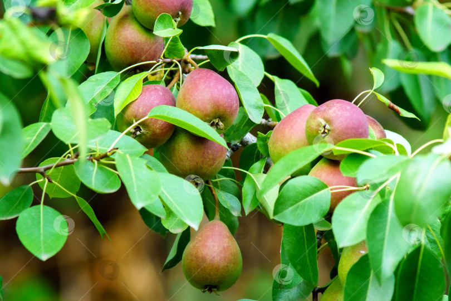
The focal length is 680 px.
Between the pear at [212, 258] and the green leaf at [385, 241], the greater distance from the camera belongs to the pear.
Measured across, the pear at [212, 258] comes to 6 cm.
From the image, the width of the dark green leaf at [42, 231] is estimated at 5 cm.
